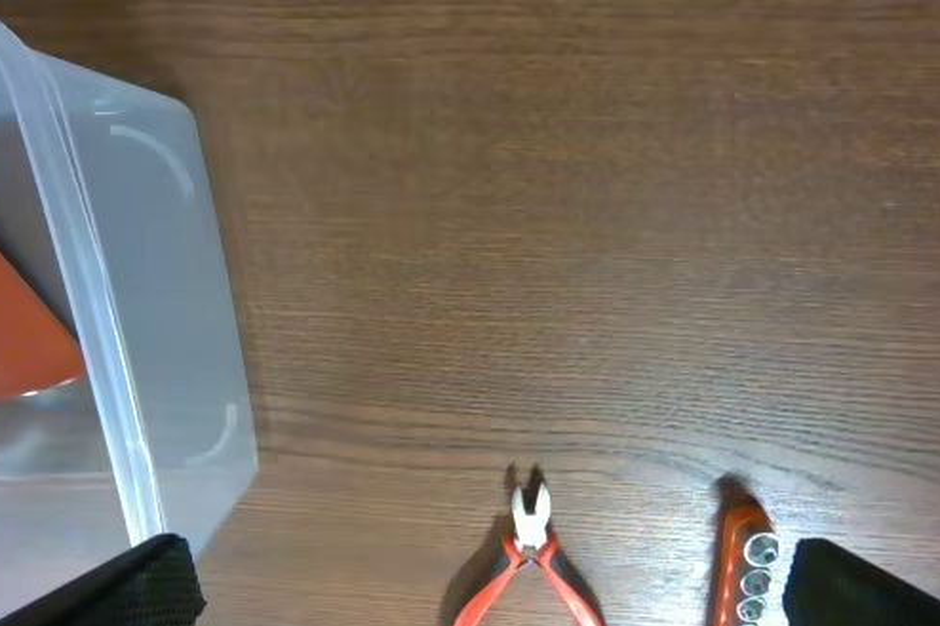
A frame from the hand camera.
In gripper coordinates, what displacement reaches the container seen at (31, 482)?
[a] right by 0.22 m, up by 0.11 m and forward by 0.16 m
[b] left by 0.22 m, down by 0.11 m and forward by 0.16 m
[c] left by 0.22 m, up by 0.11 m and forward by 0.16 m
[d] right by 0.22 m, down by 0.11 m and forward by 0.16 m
[b]
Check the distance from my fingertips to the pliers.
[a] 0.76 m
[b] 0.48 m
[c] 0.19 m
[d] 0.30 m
[c]
